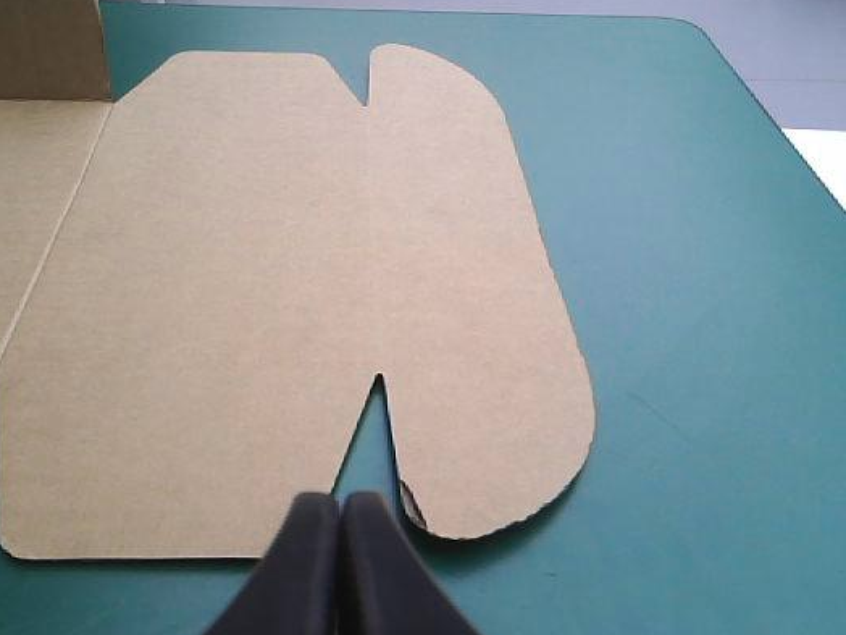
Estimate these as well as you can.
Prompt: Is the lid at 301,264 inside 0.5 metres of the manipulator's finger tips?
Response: yep

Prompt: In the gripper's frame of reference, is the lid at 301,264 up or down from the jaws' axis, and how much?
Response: down: 0.043 metres

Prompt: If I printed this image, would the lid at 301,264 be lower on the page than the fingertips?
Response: nope

